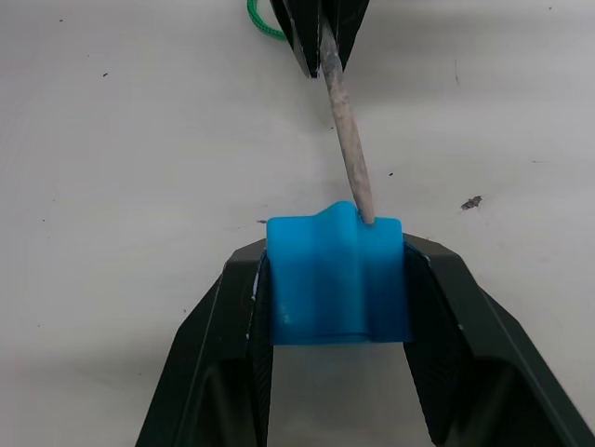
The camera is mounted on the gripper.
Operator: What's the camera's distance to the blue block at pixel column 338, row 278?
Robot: ~7.6 centimetres
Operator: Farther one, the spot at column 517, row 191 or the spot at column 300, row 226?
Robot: the spot at column 517, row 191
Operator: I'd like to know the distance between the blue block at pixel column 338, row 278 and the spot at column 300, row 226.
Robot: ~1.5 centimetres
